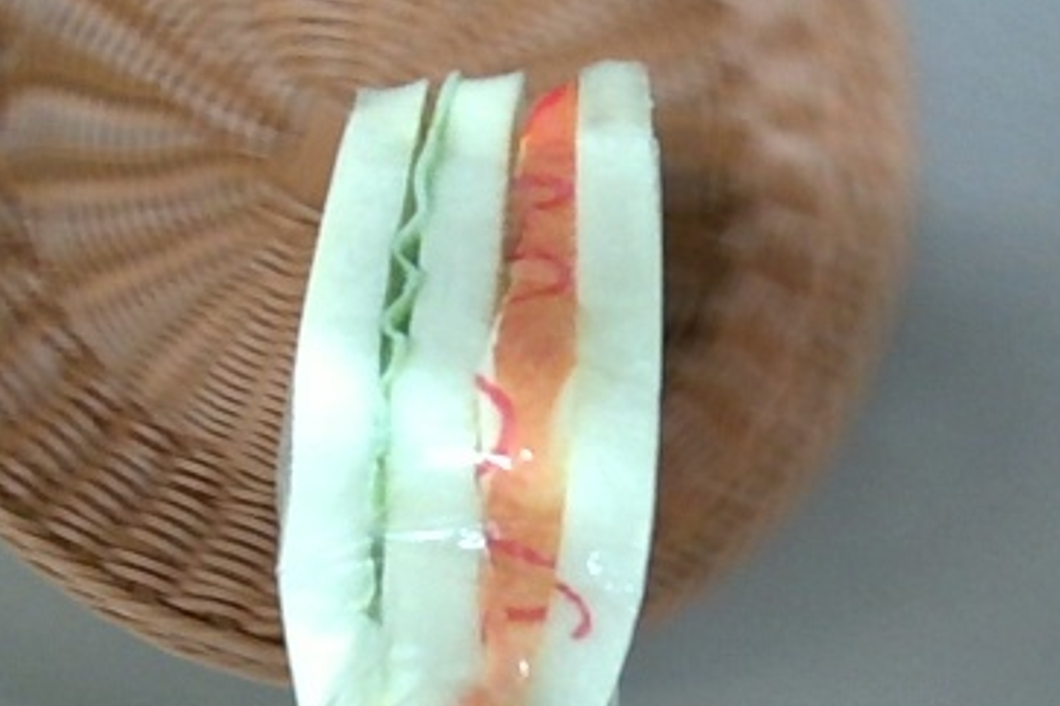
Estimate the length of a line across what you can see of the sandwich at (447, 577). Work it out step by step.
True size: about 4.3 cm
Endpoints: (278, 567), (645, 590)
Apparent size = sqrt((645 - 278)^2 + (590 - 567)^2) = 368 px
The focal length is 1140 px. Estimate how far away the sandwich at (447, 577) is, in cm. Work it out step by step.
Depth = focal length * true size / apparent size = 1140 * 4.3 / 368 = 13.3 cm
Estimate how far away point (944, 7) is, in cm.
28.8
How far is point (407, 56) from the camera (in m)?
0.31
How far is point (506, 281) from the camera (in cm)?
14.4
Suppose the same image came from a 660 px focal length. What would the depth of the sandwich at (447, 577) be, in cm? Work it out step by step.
Depth = focal length * true size / apparent size = 660 * 4.3 / 368 = 7.7 cm
